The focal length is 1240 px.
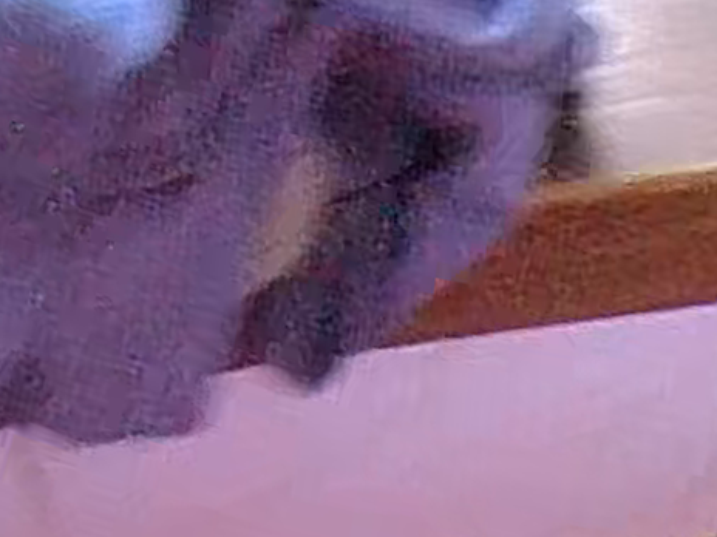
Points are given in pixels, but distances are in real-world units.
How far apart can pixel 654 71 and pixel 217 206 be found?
0.346 ft

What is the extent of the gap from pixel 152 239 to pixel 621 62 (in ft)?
0.369

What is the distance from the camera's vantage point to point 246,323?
0.713ft

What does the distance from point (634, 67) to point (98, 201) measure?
0.395 feet

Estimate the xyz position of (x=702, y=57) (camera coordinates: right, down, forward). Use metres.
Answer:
(0.072, -0.044, 0.265)

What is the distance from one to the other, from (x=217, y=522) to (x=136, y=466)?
4.0 centimetres

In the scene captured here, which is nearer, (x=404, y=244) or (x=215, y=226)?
(x=215, y=226)

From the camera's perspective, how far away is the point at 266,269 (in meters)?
0.215

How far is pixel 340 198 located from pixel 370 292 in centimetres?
2.0

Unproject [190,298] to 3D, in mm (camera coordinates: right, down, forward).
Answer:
(-28, 5, 210)

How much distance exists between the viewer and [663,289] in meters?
0.256

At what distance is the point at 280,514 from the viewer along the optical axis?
36.8 cm

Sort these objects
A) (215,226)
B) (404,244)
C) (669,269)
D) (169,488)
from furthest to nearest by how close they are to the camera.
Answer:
(169,488), (669,269), (404,244), (215,226)

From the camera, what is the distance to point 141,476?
0.337 metres

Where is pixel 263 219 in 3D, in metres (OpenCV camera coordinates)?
(-0.016, -0.008, 0.212)

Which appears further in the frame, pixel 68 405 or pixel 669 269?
pixel 669 269

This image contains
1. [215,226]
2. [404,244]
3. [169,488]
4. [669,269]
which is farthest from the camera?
[169,488]

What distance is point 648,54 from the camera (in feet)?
0.865

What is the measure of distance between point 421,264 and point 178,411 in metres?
0.052

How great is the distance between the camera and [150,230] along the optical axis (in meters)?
0.202

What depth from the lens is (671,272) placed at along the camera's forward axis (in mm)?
254

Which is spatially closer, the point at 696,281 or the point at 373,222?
the point at 373,222

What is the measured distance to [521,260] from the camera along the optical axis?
24.1 centimetres
